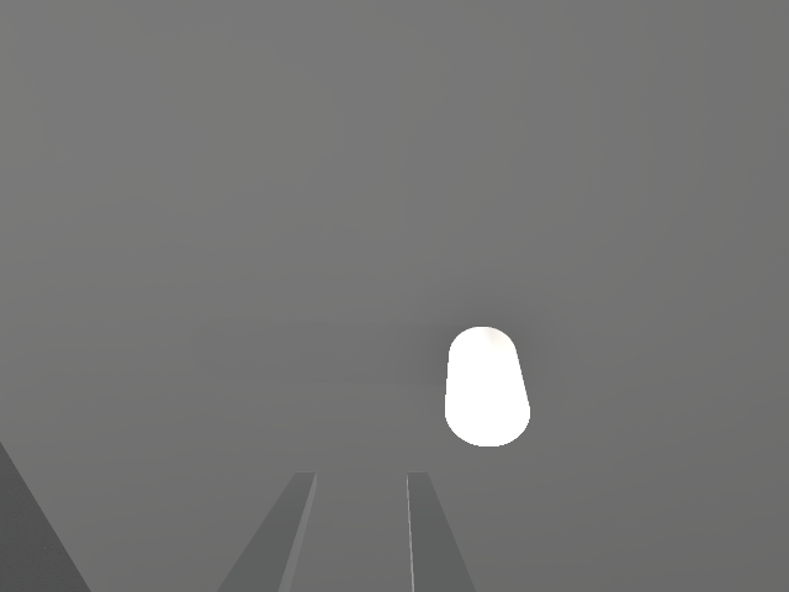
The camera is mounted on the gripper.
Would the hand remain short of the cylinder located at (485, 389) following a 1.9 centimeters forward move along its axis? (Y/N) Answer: Y
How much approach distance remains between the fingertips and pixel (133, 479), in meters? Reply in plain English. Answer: Only counting the approach direction, pixel (133, 479) is forward of the fingertip plane by 0.149 meters.
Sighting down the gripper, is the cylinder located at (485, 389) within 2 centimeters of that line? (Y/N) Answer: N
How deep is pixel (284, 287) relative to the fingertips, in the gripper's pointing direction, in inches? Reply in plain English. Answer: The remaining forward travel before the fingers are even with pixel (284, 287) is 4.2 inches.
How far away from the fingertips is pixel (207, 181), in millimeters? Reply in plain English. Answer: The gap from the gripper tips to pixel (207, 181) is around 166 millimeters.
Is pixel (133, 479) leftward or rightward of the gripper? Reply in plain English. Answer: In the photo, pixel (133, 479) is found to the left of the gripper.
